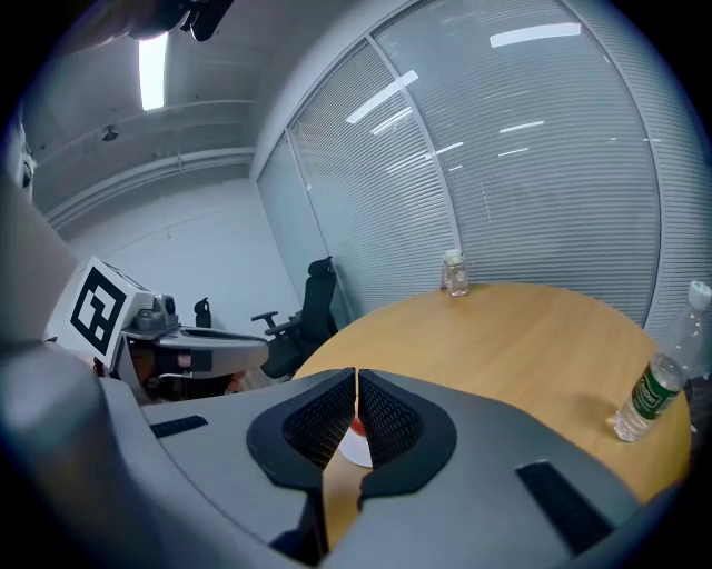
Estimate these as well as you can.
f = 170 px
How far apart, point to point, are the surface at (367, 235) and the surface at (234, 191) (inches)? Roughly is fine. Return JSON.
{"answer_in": 81}
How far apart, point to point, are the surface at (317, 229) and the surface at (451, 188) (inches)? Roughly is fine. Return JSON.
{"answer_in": 43}
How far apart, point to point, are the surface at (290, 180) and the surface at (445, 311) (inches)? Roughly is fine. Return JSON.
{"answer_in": 66}
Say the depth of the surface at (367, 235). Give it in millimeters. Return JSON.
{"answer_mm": 1101}
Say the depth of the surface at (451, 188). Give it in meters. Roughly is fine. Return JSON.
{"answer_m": 0.67}
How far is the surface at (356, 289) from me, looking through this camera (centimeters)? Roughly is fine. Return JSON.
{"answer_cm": 139}
